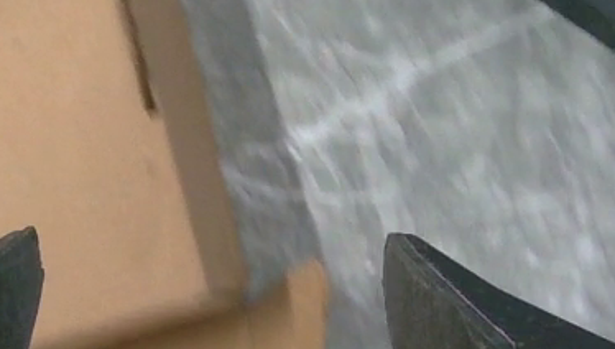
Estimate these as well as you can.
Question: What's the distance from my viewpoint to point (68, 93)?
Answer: Maybe 231 mm.

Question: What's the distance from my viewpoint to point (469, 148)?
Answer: Maybe 275 mm.

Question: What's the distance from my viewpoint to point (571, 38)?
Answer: Maybe 275 mm.

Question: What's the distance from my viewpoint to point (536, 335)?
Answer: Maybe 92 mm.

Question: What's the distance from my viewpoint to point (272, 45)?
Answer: Maybe 290 mm.

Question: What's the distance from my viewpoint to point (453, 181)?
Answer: Maybe 275 mm.

